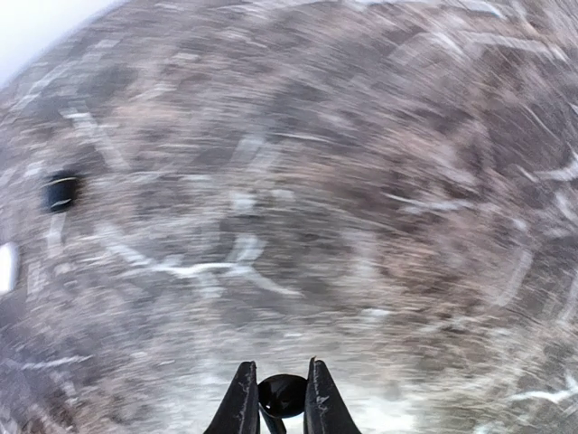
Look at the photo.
Q1. How far off is point <96, 216> from whoever took this picture in cm?
A1. 26.6 cm

Q2. How far off is point <407, 111> from whoever took this picture in cm?
A2. 19.8 cm

Q3. How far off is point <509, 89> from whoever took this picture in cm?
A3. 17.7 cm

Q4. How far off is point <209, 359> from whoever took this picture in cm?
A4. 21.2 cm

Q5. How far off is point <32, 174> from whoever took this picture in cm?
A5. 31.9 cm

Q6. How far off is point <287, 53> from whoever took this picture in cm?
A6. 23.2 cm

Q7. If I'm looking through this camera, how far away is point <219, 162> in cm?
A7. 23.3 cm

